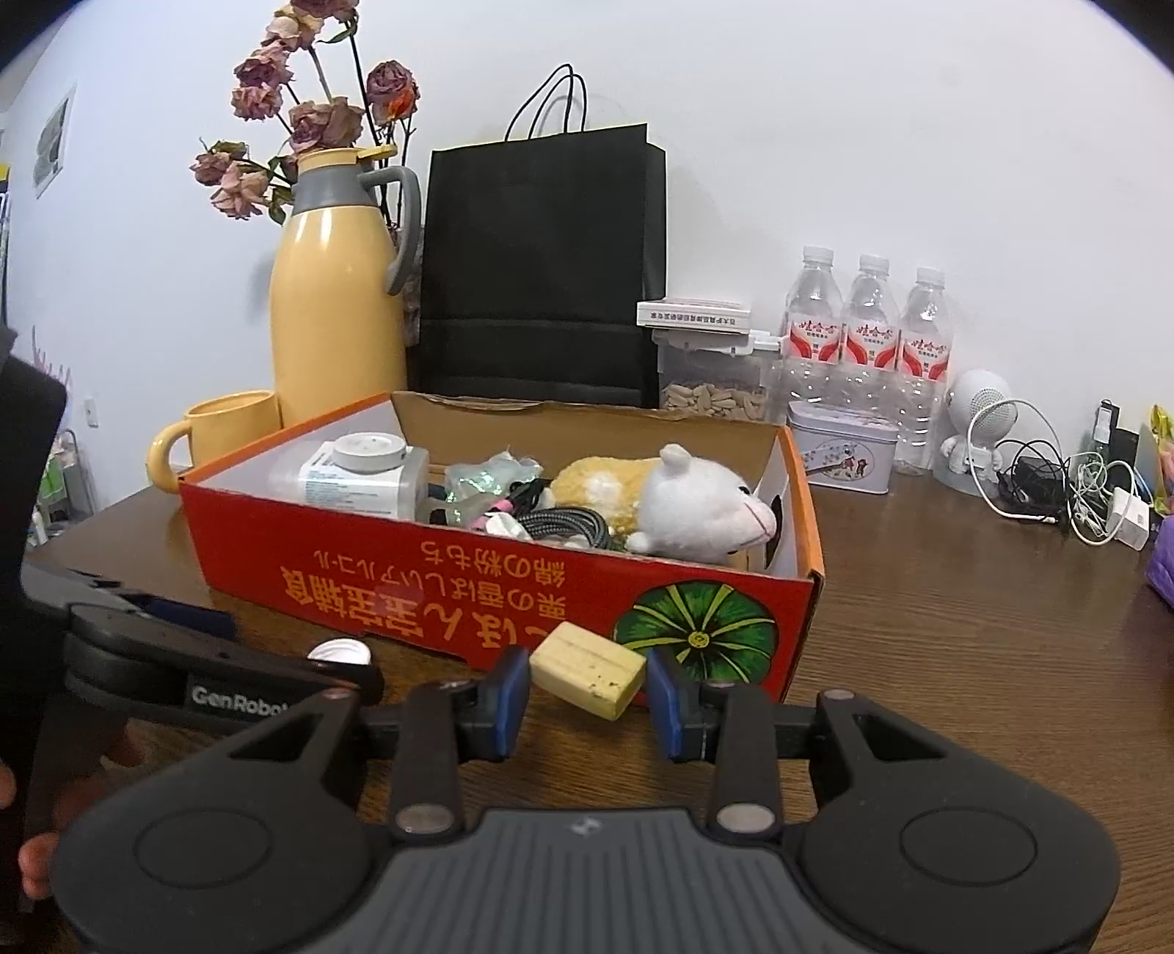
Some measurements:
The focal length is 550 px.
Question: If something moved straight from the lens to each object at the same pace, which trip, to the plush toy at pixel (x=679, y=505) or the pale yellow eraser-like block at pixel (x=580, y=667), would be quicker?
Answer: The pale yellow eraser-like block

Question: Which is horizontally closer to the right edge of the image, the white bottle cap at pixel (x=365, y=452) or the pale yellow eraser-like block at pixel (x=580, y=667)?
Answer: The pale yellow eraser-like block

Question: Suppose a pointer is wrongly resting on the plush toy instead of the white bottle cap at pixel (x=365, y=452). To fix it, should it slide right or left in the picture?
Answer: Left

